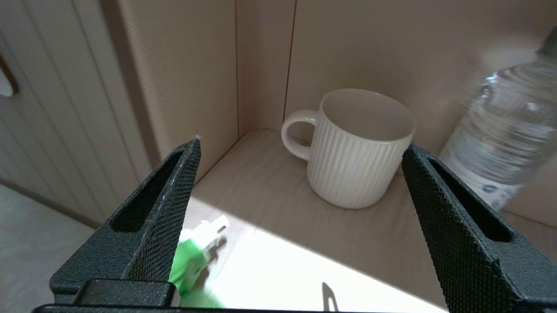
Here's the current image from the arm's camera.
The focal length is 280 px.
Which one is less deep in the scene, the spot at pixel (376, 114) or the spot at pixel (361, 142)?
Answer: the spot at pixel (361, 142)
How far away from the viewer does the spot at pixel (349, 254) sit? (Unit: centimeters)
Answer: 26.4 cm
how far is it the spot at pixel (164, 26) to the spot at pixel (361, 142)
(Unit: centimeters)
Answer: 18.9 cm
